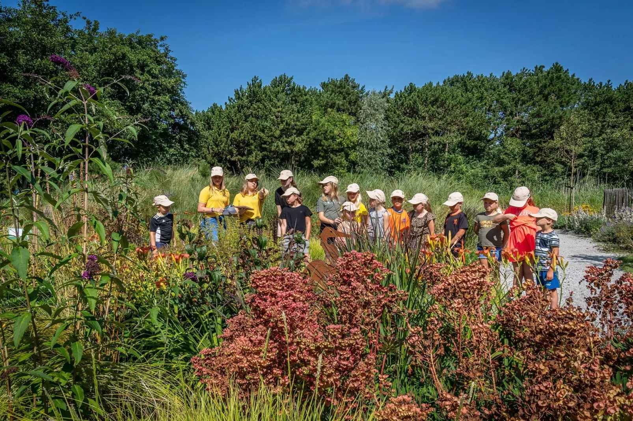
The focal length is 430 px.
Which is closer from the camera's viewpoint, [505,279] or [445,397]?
[445,397]

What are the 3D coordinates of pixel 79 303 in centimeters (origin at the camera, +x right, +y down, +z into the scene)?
(-132, 51, 237)

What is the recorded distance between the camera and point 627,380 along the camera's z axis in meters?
2.09

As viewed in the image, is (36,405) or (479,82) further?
(479,82)

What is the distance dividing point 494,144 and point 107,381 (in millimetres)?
37278

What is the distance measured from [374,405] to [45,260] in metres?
3.35

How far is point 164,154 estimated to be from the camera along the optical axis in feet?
104

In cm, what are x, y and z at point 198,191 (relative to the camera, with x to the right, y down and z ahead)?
(-366, -59, 1323)

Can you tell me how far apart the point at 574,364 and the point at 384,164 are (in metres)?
35.0

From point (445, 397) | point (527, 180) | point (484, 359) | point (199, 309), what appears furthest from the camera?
point (527, 180)

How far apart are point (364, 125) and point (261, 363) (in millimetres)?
36865

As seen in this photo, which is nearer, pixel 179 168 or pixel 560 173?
pixel 179 168

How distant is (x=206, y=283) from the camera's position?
305cm

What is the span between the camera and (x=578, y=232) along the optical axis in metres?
15.7

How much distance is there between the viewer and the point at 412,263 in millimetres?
3201

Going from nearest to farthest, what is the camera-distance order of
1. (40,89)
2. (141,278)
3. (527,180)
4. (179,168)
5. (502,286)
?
(141,278) < (502,286) < (179,168) < (40,89) < (527,180)

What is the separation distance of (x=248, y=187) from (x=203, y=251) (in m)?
3.78

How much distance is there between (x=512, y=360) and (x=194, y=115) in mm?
33036

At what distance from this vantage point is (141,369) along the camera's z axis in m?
2.54

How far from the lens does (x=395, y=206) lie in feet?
19.6

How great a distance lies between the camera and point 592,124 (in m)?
29.5

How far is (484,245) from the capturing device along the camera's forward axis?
19.8ft

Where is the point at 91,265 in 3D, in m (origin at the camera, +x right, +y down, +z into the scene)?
(-1.16, 0.28, 2.20)
